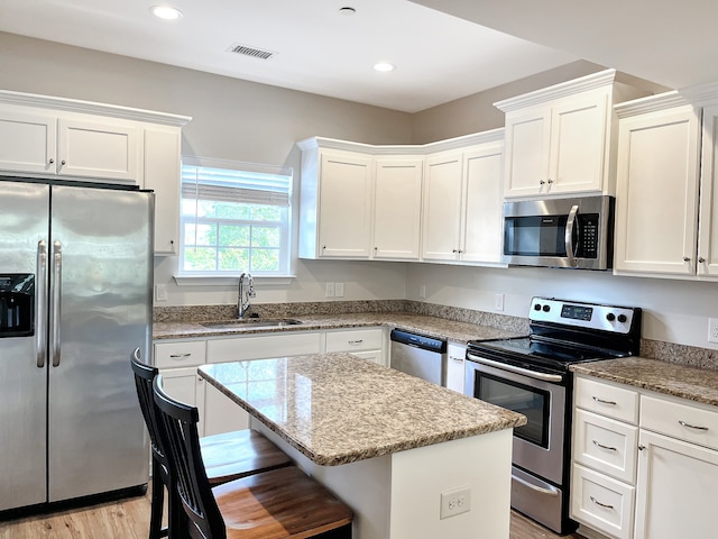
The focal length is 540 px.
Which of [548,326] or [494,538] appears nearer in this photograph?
[494,538]

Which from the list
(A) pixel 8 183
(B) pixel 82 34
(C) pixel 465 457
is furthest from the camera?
(B) pixel 82 34

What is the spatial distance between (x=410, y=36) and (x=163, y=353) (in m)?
2.41

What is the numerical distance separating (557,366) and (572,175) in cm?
107

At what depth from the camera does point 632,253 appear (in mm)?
2797

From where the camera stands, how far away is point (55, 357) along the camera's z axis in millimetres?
2828

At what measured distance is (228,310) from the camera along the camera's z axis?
13.4 ft

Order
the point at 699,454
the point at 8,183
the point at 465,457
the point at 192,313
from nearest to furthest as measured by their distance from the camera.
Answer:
the point at 465,457
the point at 699,454
the point at 8,183
the point at 192,313

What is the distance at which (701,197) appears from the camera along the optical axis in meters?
2.52

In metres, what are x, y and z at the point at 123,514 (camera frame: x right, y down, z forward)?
(-1.27, 1.33, 2.90)

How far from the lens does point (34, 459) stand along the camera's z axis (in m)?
2.82

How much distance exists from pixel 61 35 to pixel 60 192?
1.16 m

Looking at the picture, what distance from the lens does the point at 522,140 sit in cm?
330

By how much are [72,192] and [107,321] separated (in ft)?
2.34

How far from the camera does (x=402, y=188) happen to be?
4.29 meters

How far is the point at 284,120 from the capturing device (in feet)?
13.9

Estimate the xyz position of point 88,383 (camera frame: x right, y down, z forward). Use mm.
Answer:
(-1474, 620, 2914)

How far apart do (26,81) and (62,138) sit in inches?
22.7

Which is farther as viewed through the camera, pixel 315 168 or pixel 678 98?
pixel 315 168

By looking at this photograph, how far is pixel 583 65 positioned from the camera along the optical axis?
11.3 ft

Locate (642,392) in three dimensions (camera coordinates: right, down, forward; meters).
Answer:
(1.29, 0.56, 2.44)

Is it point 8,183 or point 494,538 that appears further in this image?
point 8,183

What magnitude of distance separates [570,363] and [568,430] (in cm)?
34
